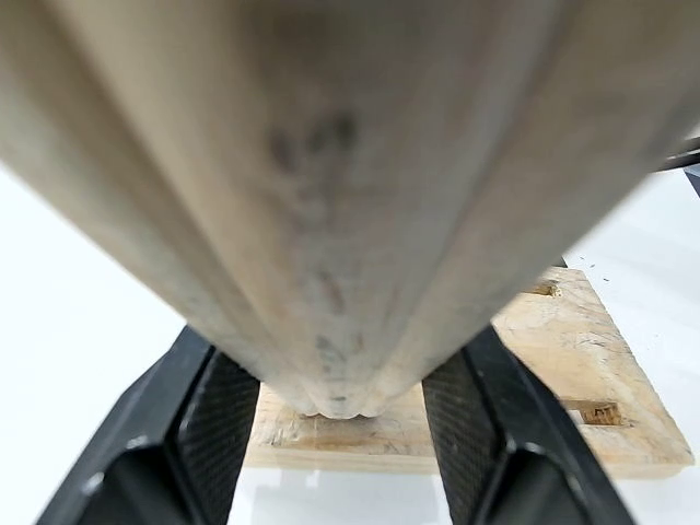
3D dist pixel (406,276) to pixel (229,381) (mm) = 44
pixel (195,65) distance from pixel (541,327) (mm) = 138
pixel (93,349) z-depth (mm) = 158
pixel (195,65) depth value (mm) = 25
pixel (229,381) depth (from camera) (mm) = 67
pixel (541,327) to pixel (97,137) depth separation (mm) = 98
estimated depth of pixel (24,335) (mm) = 155
